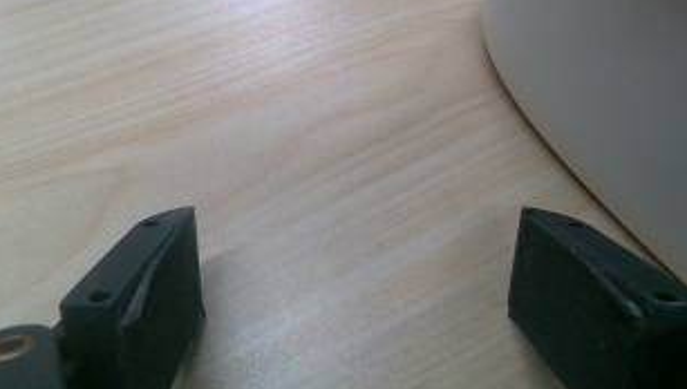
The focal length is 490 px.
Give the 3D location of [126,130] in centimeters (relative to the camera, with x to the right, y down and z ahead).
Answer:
(-6.5, -1.9, 14.2)

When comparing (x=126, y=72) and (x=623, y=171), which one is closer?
(x=623, y=171)

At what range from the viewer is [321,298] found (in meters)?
0.122

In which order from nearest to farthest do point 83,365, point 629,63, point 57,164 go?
point 83,365 < point 629,63 < point 57,164

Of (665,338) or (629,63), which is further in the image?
(629,63)

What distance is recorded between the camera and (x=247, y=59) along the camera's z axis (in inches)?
6.23

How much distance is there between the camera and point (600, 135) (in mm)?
128

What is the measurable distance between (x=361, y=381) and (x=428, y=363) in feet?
0.055

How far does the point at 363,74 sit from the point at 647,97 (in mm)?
78

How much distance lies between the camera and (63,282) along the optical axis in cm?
11.9

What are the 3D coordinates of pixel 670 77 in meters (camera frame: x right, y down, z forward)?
(0.068, -0.024, 0.106)

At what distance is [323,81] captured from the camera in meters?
0.156

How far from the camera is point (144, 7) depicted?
16.6 cm

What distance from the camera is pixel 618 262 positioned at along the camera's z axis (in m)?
0.079

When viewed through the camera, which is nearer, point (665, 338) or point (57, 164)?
point (665, 338)

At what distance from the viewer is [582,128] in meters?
0.133

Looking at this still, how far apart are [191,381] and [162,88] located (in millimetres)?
90

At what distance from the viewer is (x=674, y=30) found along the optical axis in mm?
102

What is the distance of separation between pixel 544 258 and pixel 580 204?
5.9cm

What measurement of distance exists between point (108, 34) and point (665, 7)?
15.5 centimetres

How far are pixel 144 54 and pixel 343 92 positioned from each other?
67 millimetres

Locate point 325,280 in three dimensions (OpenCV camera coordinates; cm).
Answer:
(-0.5, 2.2, 12.4)

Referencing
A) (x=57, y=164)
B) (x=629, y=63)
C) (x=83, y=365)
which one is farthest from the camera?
(x=57, y=164)
